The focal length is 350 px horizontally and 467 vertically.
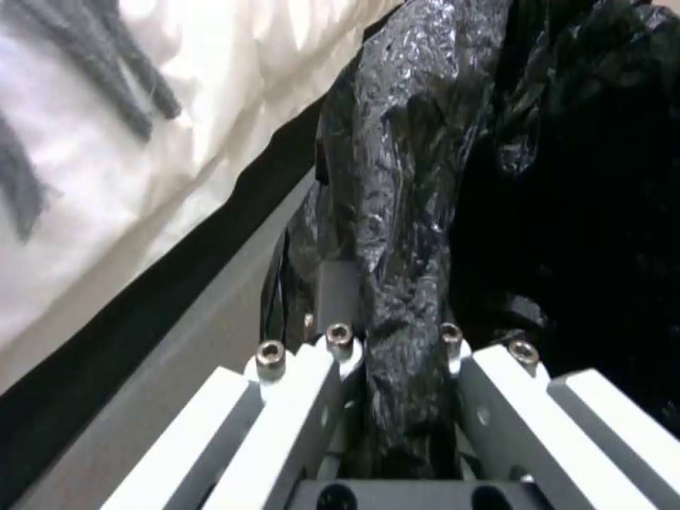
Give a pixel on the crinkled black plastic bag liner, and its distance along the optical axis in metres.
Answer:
(404, 234), 0.100 metres

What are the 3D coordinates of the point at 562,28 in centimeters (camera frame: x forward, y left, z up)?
(15.8, -10.4, 7.8)

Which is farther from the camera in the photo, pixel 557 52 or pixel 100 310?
pixel 100 310

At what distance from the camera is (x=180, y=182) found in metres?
0.31

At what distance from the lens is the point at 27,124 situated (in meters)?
0.20

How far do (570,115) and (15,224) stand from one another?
31.1cm

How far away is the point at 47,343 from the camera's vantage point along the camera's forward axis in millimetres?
243

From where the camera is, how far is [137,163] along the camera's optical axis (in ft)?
0.88

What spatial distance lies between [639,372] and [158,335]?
0.39 metres

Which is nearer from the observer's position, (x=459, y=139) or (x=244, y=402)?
(x=244, y=402)

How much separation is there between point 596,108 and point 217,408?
0.20 meters

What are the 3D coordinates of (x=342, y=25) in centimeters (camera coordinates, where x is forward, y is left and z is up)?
(45.5, -0.6, 22.7)

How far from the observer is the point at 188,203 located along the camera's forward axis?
32.6 cm

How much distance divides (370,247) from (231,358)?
388 millimetres

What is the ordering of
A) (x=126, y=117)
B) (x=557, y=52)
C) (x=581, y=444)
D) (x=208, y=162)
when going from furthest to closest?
1. (x=208, y=162)
2. (x=126, y=117)
3. (x=557, y=52)
4. (x=581, y=444)

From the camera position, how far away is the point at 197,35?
11.43 inches

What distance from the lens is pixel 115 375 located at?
31.4 cm

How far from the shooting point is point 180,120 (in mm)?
292
